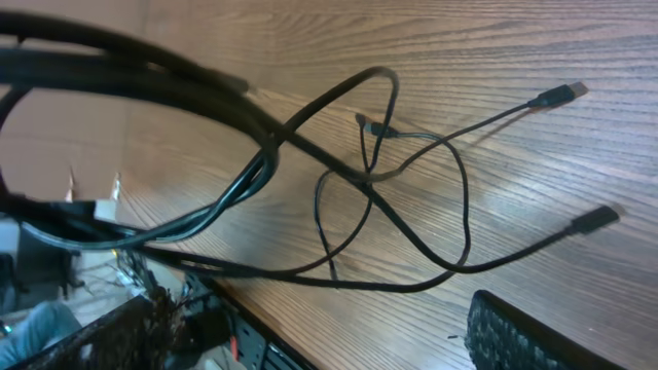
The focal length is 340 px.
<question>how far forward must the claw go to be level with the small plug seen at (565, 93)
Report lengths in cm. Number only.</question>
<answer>24.2</answer>
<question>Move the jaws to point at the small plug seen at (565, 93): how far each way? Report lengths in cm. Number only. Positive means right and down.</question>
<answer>(22.0, -2.0)</answer>
